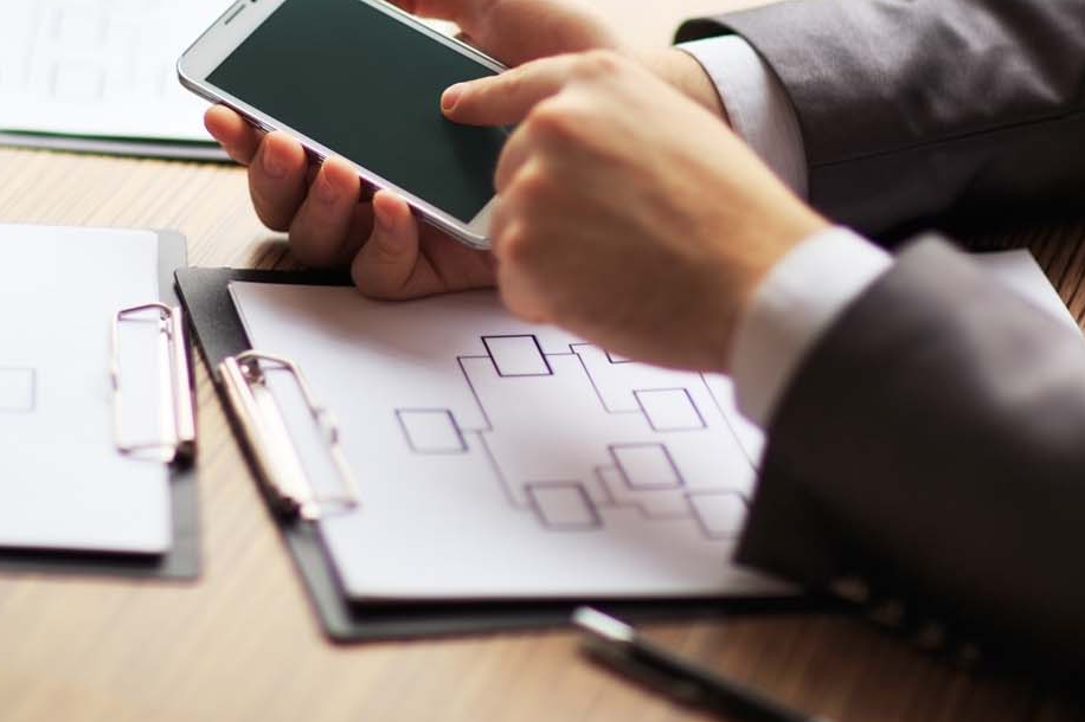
Operator: From the viewpoint of this shot, is the paper with diagram located at [515, 452] under 200 centimetres away?
A: Yes B: No
Robot: A
Operator: From the viewpoint of this shot, is the white smartphone located at [354, 90] under 200 centimetres away?
A: Yes B: No
Robot: A
Operator: From the viewpoint of this shot, is the white shirt cuff located at [797, 314] under 50 centimetres away?
A: Yes B: No
Robot: B
Operator: From the viewpoint of this shot, is the clipboard located at [308, 501] under 200 centimetres away?
A: No B: Yes
Robot: B
Operator: From the viewpoint of this shot, is the surface at [261, 127] under 50 centimetres away?
A: Yes B: No
Robot: B
Operator: From the viewpoint of this shot, is the surface at [1045, 116] under 200 centimetres away?
A: No B: Yes
Robot: B
